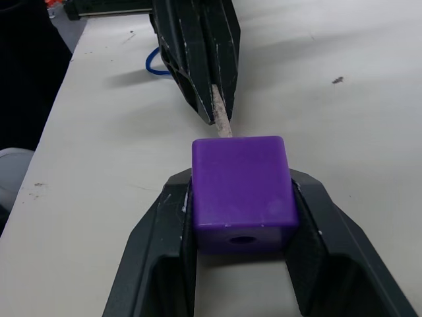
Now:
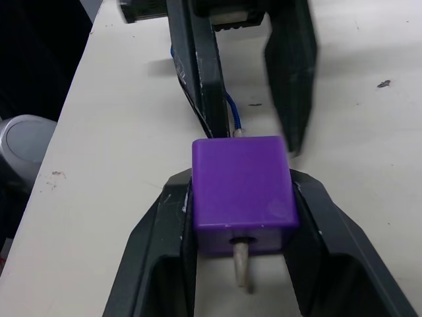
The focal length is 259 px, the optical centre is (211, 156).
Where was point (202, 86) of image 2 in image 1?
moved
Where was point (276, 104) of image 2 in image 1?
moved
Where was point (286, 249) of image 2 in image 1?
on the gripper
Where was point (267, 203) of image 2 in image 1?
on the gripper
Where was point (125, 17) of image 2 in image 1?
moved
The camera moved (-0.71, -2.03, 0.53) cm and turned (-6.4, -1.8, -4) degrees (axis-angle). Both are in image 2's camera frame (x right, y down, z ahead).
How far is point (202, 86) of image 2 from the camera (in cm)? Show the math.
Match in image 1: it moved, so can't triangulate
Estimated depth ≈ 9.3 cm
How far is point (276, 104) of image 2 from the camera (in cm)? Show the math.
Match in image 1: it moved, so can't triangulate
Estimated depth ≈ 10.9 cm
